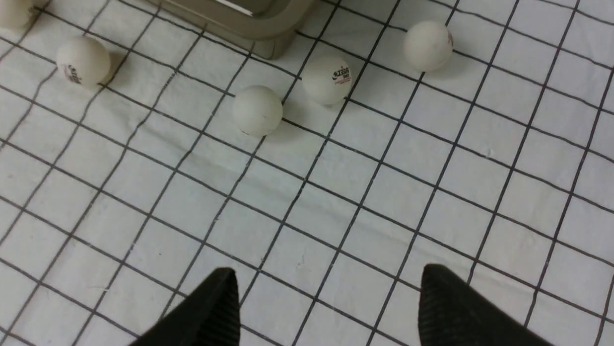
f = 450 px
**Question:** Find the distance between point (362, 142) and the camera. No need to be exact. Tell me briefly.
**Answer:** Around 0.37 m.

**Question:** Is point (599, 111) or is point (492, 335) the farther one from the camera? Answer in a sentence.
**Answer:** Point (599, 111) is more distant.

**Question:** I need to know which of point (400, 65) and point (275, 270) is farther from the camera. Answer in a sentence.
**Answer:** The farther one is point (400, 65).

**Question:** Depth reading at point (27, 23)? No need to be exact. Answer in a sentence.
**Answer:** I'd estimate 0.42 m.

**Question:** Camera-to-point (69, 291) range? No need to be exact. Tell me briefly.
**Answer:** About 0.34 m.

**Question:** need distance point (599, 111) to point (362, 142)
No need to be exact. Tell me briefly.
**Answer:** About 0.19 m, straight-line.

